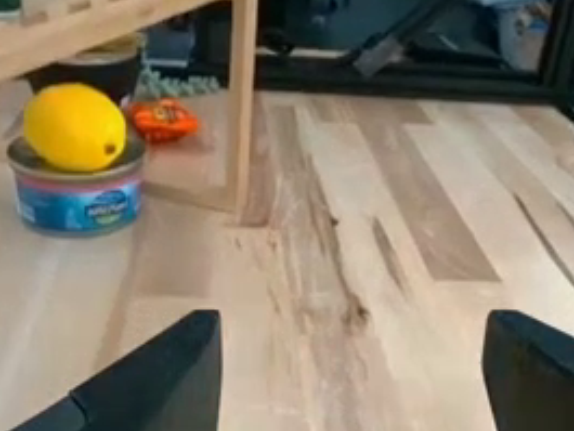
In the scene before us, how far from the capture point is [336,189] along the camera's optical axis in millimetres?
527

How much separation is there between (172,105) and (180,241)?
0.663ft

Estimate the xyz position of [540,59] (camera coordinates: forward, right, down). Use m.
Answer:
(0.762, 0.273, -0.168)

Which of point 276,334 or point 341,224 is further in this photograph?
point 341,224

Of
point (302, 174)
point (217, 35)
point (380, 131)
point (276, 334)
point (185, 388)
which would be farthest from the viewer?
point (217, 35)

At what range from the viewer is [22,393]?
1.025ft

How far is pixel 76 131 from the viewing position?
0.404 metres

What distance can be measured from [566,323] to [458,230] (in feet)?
0.355

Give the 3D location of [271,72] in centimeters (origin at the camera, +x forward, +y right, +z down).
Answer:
(73.1, -1.6, -14.8)

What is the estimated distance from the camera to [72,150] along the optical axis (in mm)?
406

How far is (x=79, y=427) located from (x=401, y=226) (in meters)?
0.428

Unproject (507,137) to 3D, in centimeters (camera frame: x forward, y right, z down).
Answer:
(65.5, 20.5, -7.2)

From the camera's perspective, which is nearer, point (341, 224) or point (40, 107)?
point (40, 107)

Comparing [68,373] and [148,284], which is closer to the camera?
[68,373]

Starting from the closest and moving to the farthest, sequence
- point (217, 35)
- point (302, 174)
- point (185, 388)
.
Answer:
point (185, 388) → point (302, 174) → point (217, 35)

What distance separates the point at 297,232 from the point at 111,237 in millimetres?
120

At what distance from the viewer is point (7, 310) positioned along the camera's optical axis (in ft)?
1.190

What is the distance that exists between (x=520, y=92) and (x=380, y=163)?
10.09 inches

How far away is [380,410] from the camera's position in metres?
0.322

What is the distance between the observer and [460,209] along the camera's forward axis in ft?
1.687

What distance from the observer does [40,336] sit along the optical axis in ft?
1.139

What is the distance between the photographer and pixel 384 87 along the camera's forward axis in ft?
2.414

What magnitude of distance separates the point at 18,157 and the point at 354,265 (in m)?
0.217
